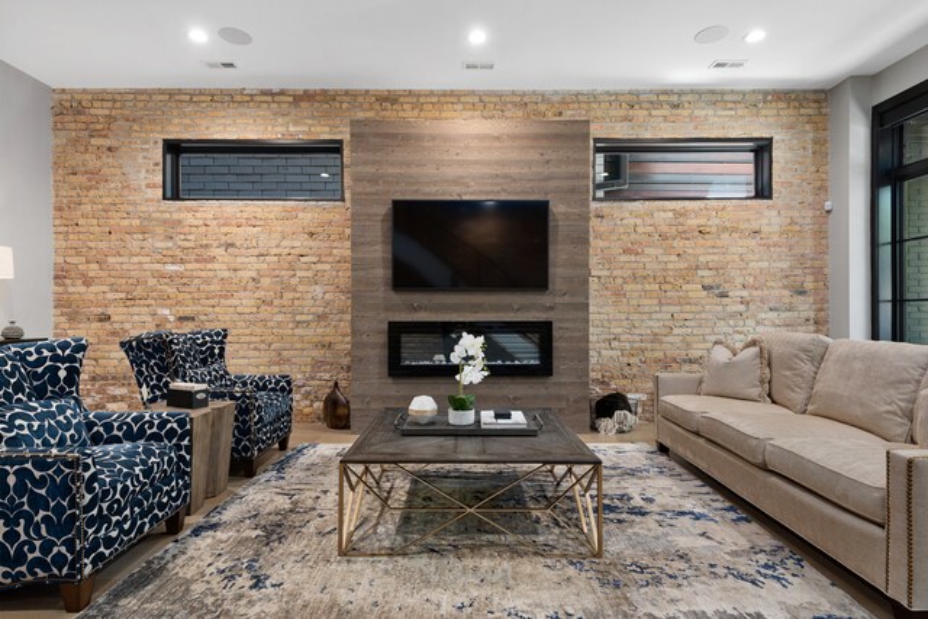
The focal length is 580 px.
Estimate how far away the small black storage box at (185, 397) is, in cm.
315.2
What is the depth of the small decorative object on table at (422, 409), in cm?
309.8
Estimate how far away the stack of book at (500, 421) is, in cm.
315.8
